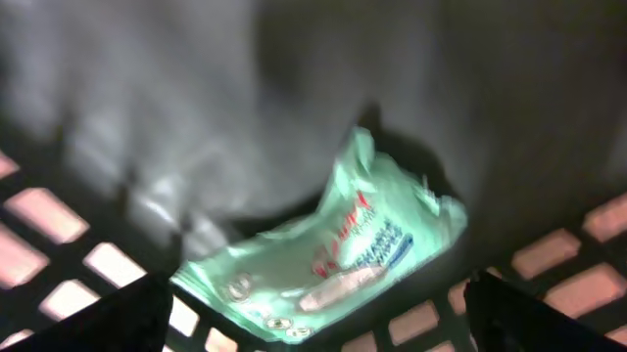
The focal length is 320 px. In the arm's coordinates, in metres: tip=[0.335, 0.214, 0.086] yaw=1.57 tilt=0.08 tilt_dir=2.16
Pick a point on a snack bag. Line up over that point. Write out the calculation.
Snack bag: pixel (288, 280)
Spot straight below the gripper: (304, 190)
Error right in the picture ≈ -0.009 m
Error up in the picture ≈ -0.028 m
Picture right, in the arm's axes = (cos(yaw), sin(yaw)) = (cos(1.57), sin(1.57)) = (0.001, 1.000)
Picture up, in the arm's axes = (-sin(yaw), cos(yaw)) = (-1.000, 0.001)
Move = error right × picture right + error up × picture up = -0.009 × (0.001, 1.000) + (-0.028) × (-1.000, 0.001) = (0.028, -0.009) m
New position = tip + move = (0.335, 0.214) + (0.028, -0.009) = (0.363, 0.205) m
Length of the move = √(0.028² + (-0.009)²) = 0.029 m
Lined up before moving (within 0.02 m)? 0.029 ≥ 0.02, so no
